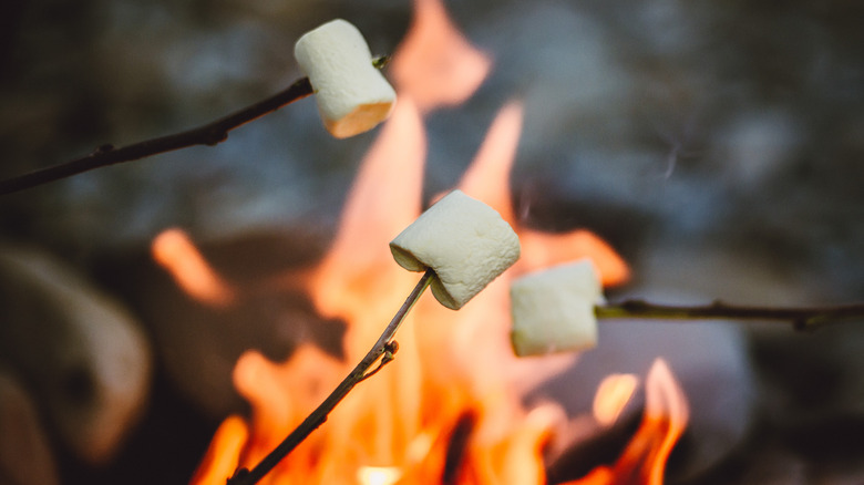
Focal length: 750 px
For the marshmallow at (458, 247), the width is 1.2 in.
